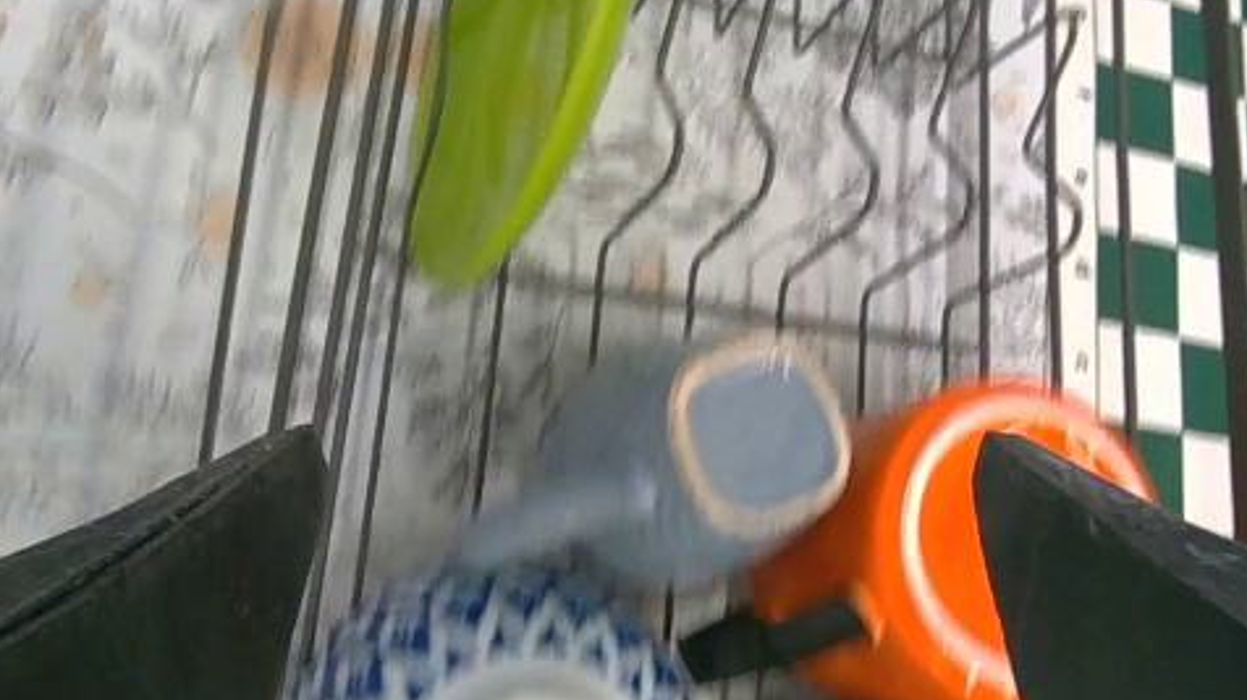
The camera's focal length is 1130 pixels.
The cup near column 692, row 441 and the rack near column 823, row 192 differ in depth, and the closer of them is the cup.
